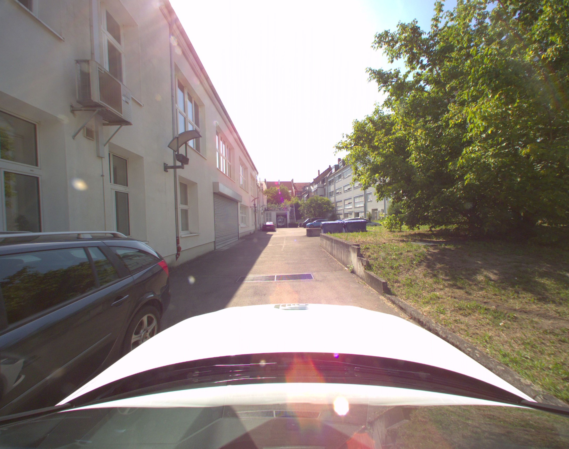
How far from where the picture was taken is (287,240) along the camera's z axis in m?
16.3

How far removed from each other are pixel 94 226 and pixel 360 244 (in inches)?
254

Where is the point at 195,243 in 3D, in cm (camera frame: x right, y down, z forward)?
(-403, 89, 924)

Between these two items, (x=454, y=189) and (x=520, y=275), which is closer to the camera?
(x=520, y=275)

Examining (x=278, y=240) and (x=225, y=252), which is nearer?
(x=225, y=252)

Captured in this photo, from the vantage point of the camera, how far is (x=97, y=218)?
14.0 ft

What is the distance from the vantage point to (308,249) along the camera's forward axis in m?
11.0

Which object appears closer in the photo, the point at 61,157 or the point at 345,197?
the point at 61,157

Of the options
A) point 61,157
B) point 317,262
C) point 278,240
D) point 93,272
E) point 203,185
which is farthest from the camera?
point 278,240

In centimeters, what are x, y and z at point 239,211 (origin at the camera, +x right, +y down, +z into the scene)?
(-430, -100, 1858)

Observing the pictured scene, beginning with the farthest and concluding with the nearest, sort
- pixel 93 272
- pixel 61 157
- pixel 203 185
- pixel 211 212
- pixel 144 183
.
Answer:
pixel 211 212 > pixel 203 185 > pixel 144 183 > pixel 61 157 > pixel 93 272

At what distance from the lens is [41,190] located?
143 inches

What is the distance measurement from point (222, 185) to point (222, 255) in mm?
4366

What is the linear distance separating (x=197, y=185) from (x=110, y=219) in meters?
5.39

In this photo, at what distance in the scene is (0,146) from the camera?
3.12m

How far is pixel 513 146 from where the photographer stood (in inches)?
157

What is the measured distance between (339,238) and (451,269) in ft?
14.4

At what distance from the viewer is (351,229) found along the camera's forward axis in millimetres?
11864

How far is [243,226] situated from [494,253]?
1898 cm

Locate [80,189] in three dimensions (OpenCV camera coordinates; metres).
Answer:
(-3.84, -0.61, 3.93)

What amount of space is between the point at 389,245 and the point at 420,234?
3265mm

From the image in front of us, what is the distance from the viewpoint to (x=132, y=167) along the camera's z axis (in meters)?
5.77

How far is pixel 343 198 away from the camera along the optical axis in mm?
49173
